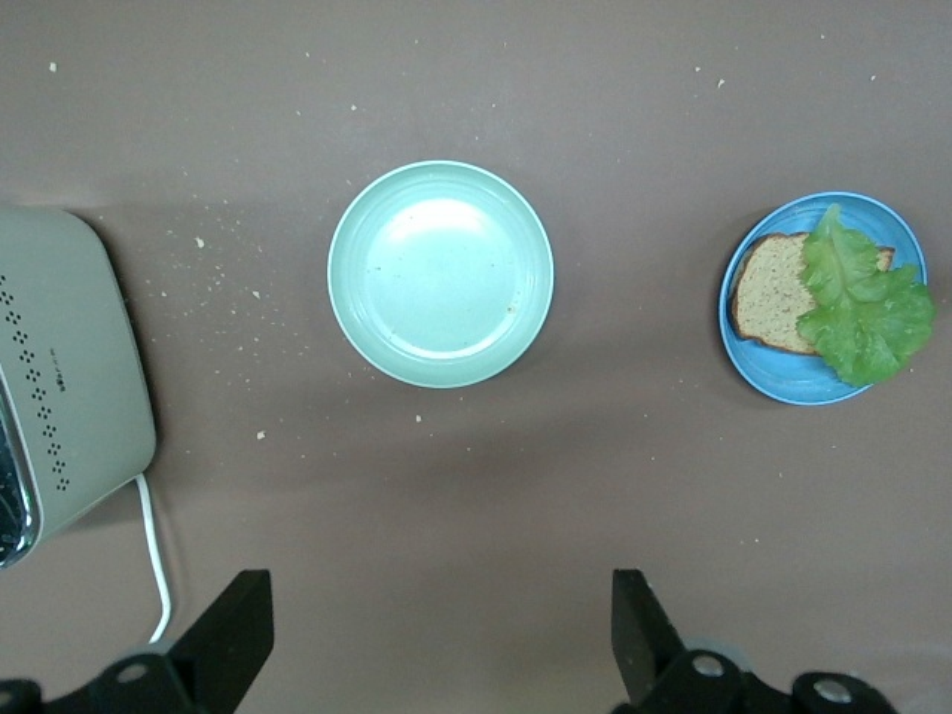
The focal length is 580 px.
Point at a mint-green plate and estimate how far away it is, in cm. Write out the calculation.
Pixel: (442, 274)
Edge pixels: (327, 274), (554, 274)
Size in pixels = 554 − 327 = 227 px
Real size ≈ 19.9 cm
Distance = focal length × real size / size in pixels = 580 × 19.9 / 227 = 50.8 cm
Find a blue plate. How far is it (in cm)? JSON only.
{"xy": [805, 383], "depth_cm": 55.8}
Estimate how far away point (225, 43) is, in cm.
48.0
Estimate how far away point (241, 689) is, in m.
0.133
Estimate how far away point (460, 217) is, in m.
0.513
